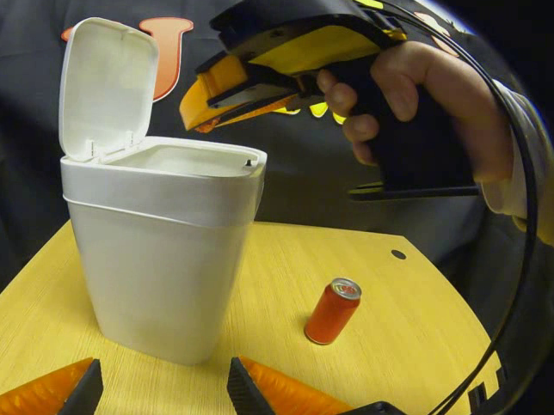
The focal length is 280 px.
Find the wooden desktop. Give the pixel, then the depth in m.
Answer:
(397, 332), 0.463 m

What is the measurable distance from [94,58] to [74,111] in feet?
0.231

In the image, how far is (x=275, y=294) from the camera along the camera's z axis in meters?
0.503

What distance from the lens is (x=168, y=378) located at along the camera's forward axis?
0.262m

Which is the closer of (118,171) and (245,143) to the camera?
(118,171)

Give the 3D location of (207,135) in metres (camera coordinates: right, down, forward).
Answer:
(-0.146, -0.191, 0.603)

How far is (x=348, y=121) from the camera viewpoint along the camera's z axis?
0.158 meters

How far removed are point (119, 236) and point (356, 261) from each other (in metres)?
0.620

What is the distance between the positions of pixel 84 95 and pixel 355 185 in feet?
2.289

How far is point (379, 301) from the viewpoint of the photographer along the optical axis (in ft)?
1.829

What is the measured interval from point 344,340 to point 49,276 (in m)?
0.551

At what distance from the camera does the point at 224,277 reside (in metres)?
0.247

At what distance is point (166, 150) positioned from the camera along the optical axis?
0.369 metres

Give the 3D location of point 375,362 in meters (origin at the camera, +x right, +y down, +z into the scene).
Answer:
(0.196, 0.271, 0.383)

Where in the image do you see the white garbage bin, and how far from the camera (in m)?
[163, 264], 0.226 m

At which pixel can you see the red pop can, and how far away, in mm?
(332, 312), 378 mm

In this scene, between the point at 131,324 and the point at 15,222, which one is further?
the point at 15,222

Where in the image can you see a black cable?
[531, 221]

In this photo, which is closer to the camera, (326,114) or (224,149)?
(224,149)

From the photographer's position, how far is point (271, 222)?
2.584 feet

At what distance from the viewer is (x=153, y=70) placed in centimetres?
32.6
